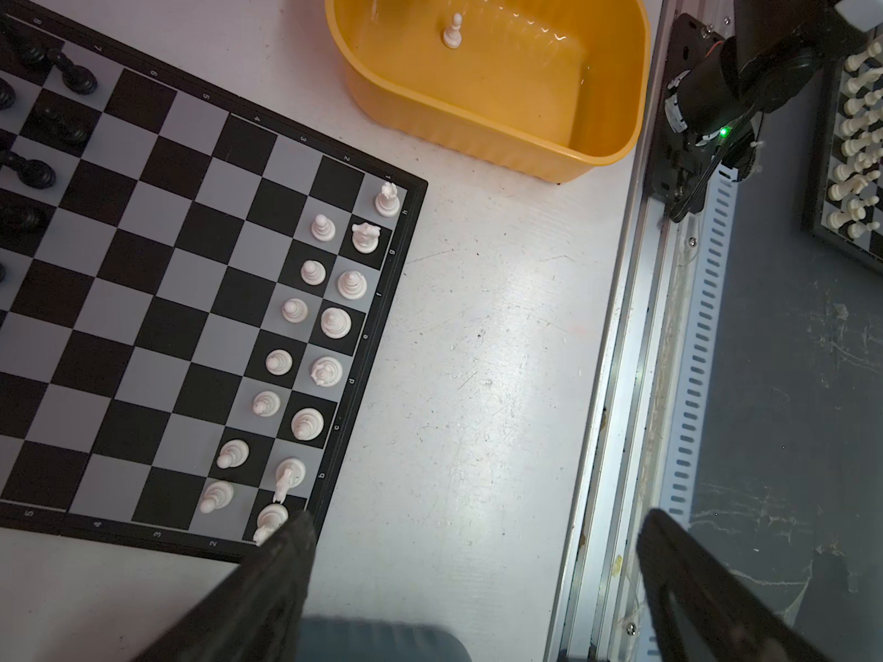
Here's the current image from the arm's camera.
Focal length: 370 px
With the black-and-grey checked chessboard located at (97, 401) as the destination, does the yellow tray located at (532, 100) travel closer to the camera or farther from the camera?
Closer.
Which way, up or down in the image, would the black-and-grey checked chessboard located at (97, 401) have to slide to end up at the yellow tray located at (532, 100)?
Up.
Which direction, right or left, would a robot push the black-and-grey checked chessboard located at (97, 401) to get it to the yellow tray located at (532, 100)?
Right.
